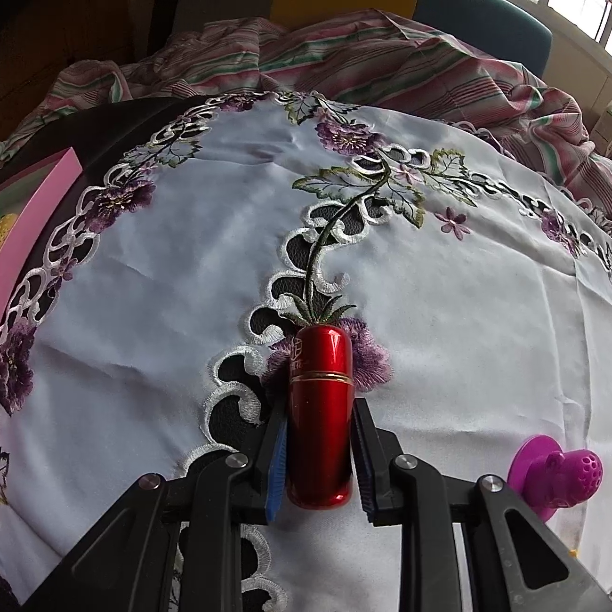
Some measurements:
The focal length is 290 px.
1. What's the grasp width for the red metal tube at (320, 408)? Use a full sentence.
The width of the red metal tube at (320, 408) is 0.023 m.
2. For this image, determine the depth of the embroidered white cloth at (511, 321). Use a full sentence.
From the look of it, the embroidered white cloth at (511, 321) is 0.157 m from the camera.
3. Could you estimate how far the red metal tube at (320, 408) is from the camera? Use a full sentence.
The camera depth at the red metal tube at (320, 408) is 0.101 m.
